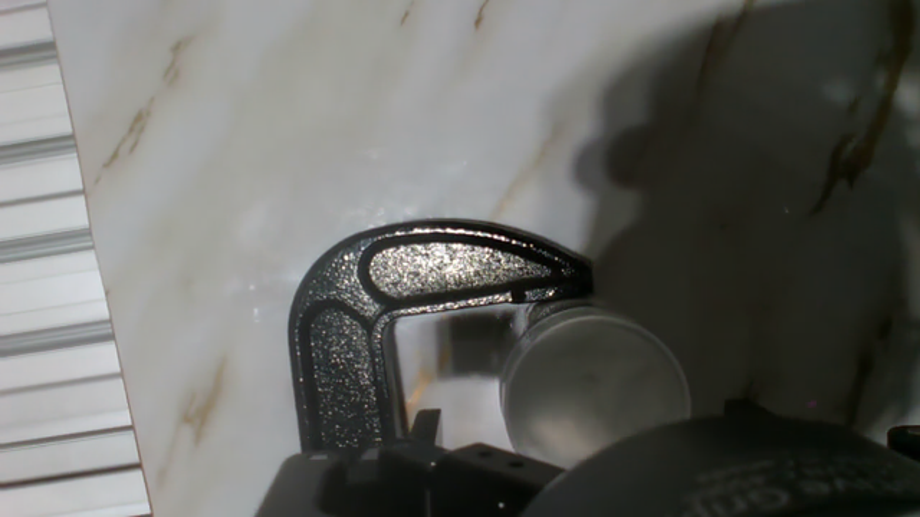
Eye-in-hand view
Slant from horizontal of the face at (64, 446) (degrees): 0 deg
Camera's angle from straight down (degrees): 3 deg
